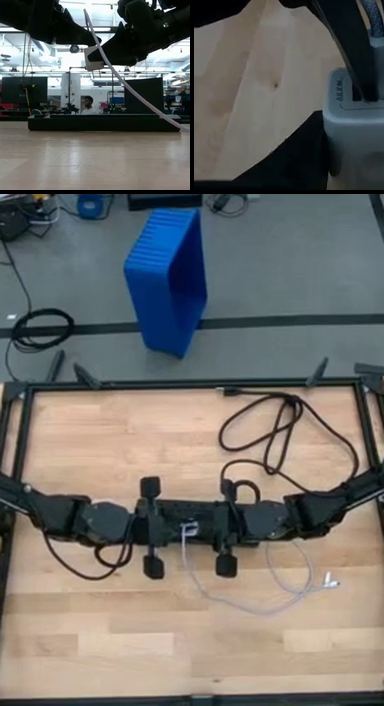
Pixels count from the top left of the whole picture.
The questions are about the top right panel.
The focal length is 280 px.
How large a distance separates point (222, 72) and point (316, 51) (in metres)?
0.095

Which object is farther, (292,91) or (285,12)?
(285,12)

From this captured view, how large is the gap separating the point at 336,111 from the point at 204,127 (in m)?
0.179

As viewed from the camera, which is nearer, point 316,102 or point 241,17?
point 316,102

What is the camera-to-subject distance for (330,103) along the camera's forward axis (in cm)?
8.5

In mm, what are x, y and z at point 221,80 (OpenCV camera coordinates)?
(-60, -14, 274)

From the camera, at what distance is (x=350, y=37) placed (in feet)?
0.260

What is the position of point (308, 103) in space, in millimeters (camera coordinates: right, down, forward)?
(18, 7, 250)

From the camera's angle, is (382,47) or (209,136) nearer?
(382,47)

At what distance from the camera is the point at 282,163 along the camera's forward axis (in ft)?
0.219

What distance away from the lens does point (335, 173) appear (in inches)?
3.49

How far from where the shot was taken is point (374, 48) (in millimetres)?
78

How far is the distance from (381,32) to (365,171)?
43 millimetres

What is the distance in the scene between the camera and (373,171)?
0.084 metres

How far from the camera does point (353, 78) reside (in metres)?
0.084

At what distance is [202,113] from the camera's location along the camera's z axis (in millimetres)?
250

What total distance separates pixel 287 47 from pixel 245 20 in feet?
0.228
